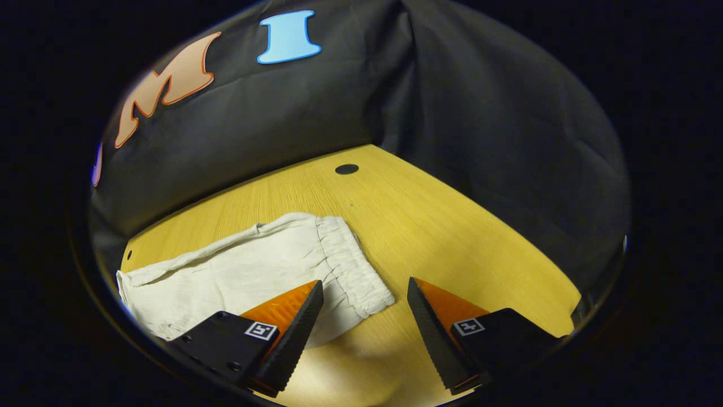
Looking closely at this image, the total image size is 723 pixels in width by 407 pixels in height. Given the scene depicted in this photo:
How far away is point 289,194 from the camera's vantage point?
34.7 centimetres

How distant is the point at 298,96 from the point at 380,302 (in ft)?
1.62

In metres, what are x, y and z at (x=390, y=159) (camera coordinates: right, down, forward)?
(0.071, -0.143, 0.451)

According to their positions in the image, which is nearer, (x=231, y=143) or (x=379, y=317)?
(x=379, y=317)

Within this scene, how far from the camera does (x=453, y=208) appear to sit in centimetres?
26.9

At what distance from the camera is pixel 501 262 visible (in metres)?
0.17

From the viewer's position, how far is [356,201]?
1.013ft

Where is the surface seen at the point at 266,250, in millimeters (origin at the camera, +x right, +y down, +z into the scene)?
(-129, 65, 215)

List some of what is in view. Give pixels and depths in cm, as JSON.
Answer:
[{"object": "trousers", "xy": [248, 271], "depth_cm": 18.5}, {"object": "gathered elastic waistband", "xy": [353, 265], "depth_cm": 18.2}, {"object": "tabletop", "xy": [347, 169], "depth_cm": 41.6}]

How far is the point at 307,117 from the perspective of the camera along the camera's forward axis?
406mm

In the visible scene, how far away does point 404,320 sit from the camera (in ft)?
0.45

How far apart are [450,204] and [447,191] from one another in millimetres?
45

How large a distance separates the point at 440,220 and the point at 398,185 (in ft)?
0.40

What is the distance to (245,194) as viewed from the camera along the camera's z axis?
36.7 cm

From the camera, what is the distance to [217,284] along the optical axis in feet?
0.53

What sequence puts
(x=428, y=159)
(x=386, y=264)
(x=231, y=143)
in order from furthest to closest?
1. (x=428, y=159)
2. (x=231, y=143)
3. (x=386, y=264)

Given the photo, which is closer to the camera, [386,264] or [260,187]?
[386,264]

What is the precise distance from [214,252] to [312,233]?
0.558ft
